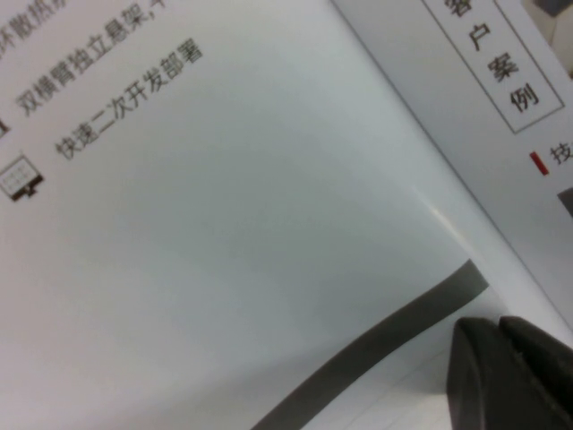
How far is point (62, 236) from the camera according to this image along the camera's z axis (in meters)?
0.145

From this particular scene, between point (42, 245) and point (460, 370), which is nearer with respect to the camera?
point (460, 370)

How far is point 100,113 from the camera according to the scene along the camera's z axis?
0.466 ft

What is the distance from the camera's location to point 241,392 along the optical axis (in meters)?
0.154

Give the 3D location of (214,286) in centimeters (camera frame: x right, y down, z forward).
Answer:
(-1.9, 1.8, 15.0)

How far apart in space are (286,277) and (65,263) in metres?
0.059

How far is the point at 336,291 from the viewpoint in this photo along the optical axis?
0.153 meters

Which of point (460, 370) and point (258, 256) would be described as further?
point (258, 256)

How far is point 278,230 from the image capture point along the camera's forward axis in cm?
15.1

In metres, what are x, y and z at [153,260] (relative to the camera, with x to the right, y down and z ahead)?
(-0.035, 0.011, 0.147)

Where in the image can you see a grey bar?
(376, 354)

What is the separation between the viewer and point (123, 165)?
143 millimetres

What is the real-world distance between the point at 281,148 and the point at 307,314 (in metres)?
0.047

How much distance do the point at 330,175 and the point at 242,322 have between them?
0.157 feet

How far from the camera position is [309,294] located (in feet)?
0.501

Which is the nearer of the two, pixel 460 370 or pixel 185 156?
pixel 460 370

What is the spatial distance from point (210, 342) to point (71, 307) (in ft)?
0.125

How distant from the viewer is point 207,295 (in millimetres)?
150
